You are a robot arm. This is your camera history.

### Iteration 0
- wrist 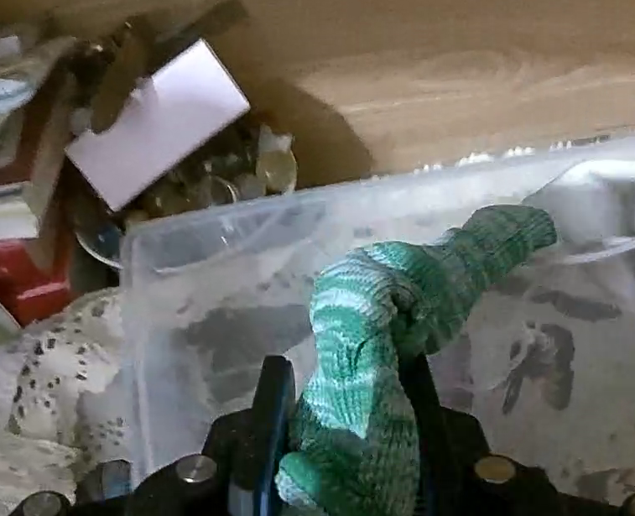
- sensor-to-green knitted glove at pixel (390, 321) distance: 10.1 centimetres.

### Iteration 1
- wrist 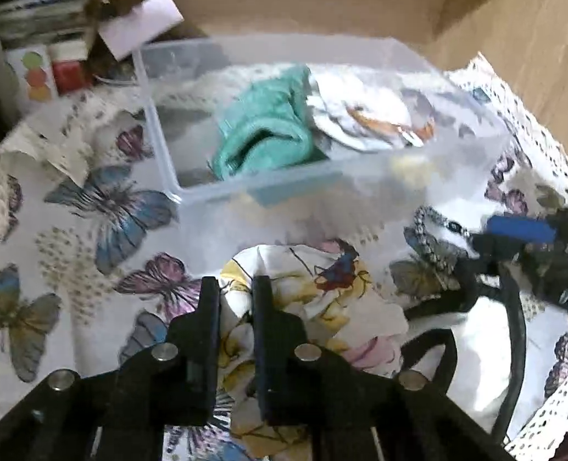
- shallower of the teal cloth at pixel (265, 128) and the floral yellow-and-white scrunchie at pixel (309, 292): The floral yellow-and-white scrunchie.
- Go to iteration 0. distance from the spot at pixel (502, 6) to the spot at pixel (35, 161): 25.6 centimetres.
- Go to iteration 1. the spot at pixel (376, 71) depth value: 32.3 centimetres.
